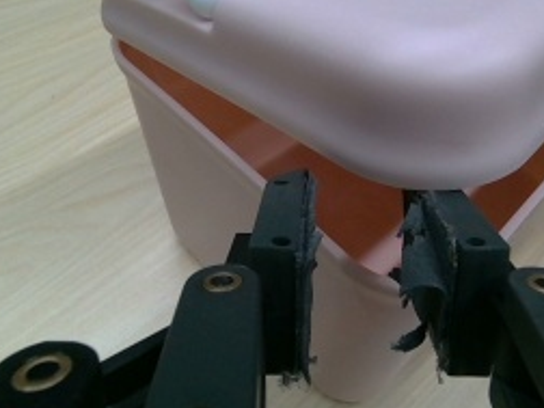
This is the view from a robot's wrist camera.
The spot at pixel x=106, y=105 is 0.0 cm above the tabletop.
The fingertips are 13.9 cm off the tabletop.
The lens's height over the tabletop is 23.1 cm.
